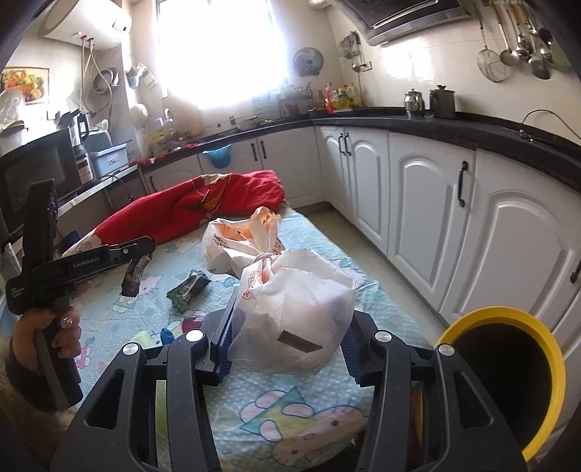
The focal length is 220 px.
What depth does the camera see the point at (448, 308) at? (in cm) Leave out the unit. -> 60.5
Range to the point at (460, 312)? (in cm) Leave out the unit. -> 54.4
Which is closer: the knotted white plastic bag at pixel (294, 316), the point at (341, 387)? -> knotted white plastic bag at pixel (294, 316)
